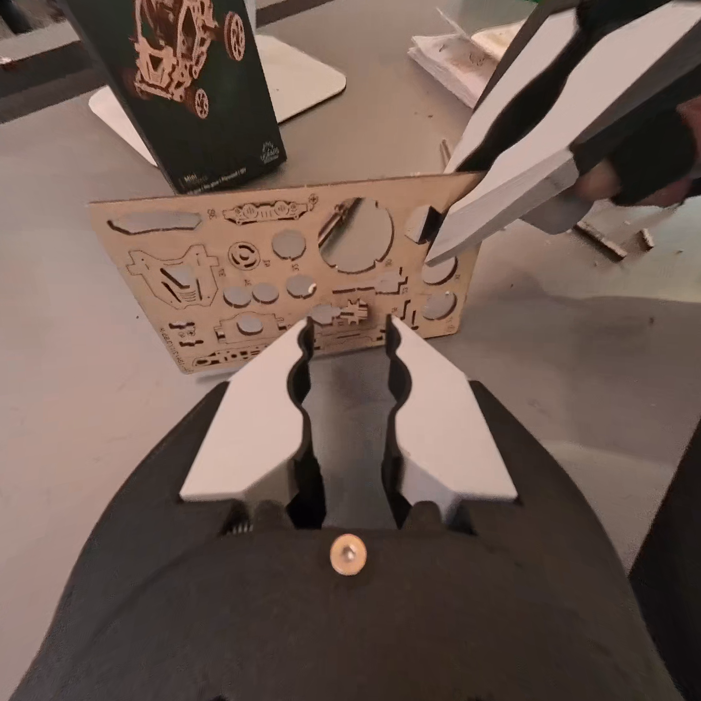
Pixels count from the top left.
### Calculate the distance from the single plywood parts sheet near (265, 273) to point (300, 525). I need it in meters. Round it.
0.12

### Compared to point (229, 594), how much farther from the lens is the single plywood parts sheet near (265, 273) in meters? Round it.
0.09

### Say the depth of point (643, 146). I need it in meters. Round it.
0.10

